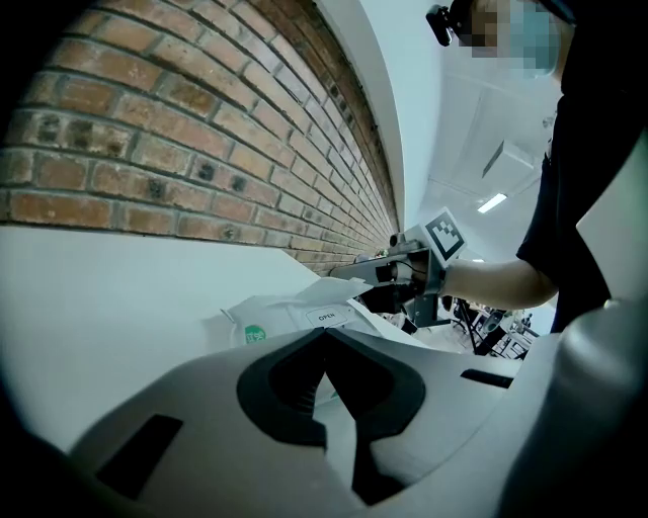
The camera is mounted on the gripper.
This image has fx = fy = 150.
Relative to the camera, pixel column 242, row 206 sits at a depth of 347 millimetres.
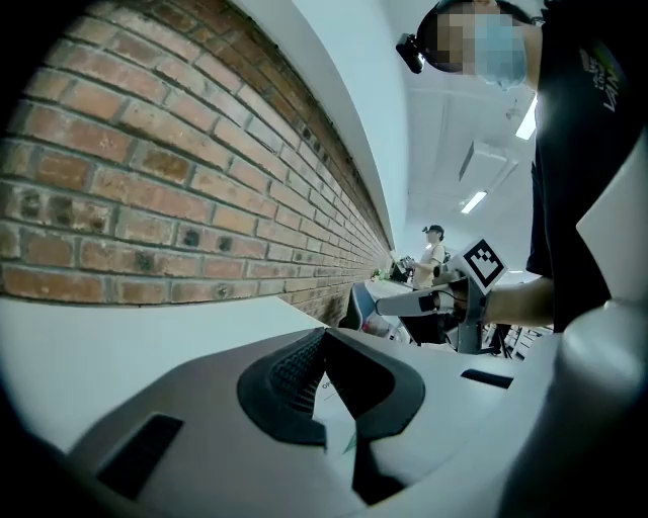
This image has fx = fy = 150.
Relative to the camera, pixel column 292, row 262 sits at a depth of 561 millimetres.
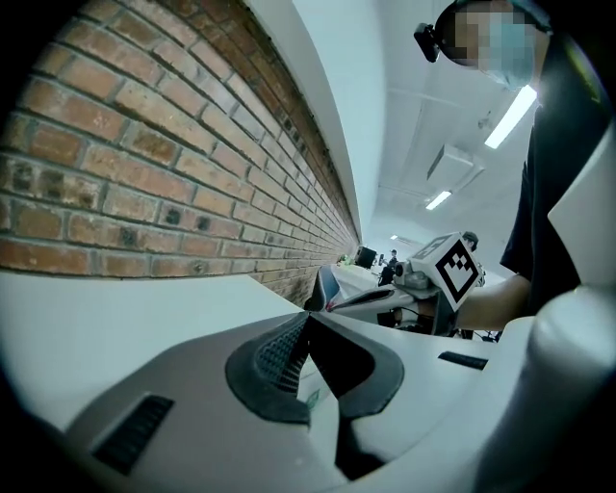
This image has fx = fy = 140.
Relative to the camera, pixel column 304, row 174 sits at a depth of 659 millimetres.
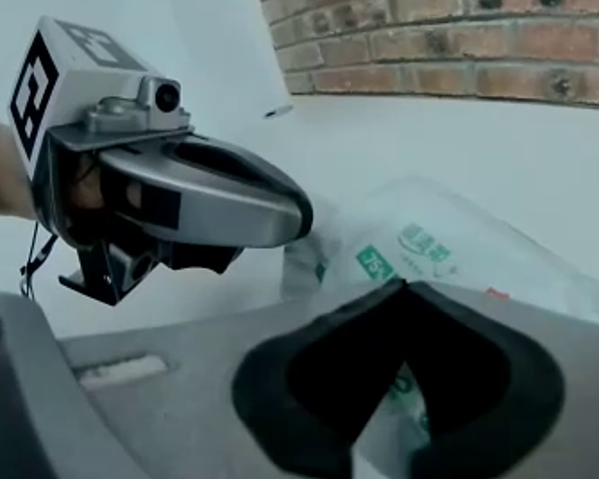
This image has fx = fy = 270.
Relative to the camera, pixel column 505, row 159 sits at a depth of 218 millimetres.
